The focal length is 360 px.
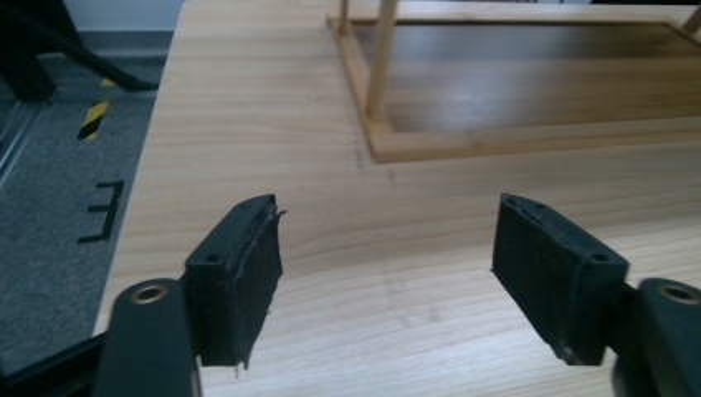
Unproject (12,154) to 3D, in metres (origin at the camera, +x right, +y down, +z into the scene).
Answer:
(-1.049, -0.137, 1.105)

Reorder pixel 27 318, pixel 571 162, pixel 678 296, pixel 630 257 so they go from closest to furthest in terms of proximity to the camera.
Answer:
pixel 678 296, pixel 630 257, pixel 571 162, pixel 27 318

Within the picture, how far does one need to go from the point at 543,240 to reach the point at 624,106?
1.114 feet

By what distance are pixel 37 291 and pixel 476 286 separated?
1053mm

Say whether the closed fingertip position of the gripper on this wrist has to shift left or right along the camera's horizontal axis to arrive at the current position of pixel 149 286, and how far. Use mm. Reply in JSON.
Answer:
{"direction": "left", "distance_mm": 48}

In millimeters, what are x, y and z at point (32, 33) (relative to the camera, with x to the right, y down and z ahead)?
(-1022, -529, 1146)

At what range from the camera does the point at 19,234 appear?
93.7cm

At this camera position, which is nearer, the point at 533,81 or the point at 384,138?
the point at 384,138

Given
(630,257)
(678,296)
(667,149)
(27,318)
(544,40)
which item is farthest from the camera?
(27,318)

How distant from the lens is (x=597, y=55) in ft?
1.283

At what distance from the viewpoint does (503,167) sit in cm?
26.9

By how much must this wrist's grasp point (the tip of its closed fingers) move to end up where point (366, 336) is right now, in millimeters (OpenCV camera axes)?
(-2, 62, 67)

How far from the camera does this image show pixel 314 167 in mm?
252

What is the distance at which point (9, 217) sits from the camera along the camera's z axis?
0.967m

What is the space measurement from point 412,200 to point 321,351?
0.372ft

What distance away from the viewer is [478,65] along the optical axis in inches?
13.90

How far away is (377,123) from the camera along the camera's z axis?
0.275 m

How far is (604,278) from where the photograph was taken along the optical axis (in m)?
0.069

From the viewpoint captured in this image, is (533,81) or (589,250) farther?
(533,81)

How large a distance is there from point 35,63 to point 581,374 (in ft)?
5.505

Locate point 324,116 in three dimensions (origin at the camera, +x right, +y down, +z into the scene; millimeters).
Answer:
(-21, -66, 290)

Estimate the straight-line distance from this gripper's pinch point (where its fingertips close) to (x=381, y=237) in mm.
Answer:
108

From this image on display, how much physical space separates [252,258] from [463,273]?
0.521ft

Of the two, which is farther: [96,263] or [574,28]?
[96,263]

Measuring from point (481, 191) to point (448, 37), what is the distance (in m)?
0.215

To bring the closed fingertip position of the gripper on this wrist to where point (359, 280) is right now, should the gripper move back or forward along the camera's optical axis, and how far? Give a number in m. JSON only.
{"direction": "forward", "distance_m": 0.087}

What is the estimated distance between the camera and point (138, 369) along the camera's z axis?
0.165ft
